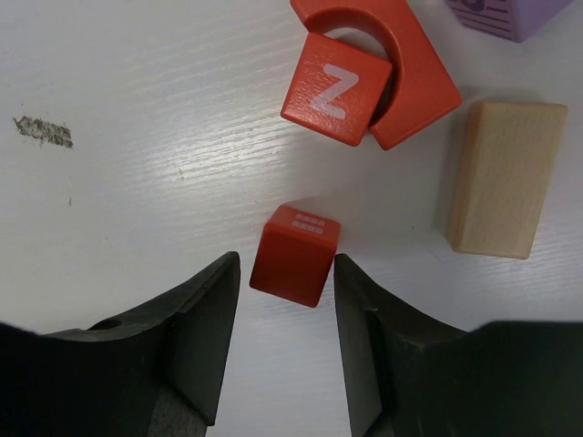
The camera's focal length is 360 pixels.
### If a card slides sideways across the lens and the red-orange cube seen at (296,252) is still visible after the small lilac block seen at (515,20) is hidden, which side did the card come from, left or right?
Right.

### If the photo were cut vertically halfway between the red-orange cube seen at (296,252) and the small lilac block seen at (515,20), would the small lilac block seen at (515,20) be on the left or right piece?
Right.

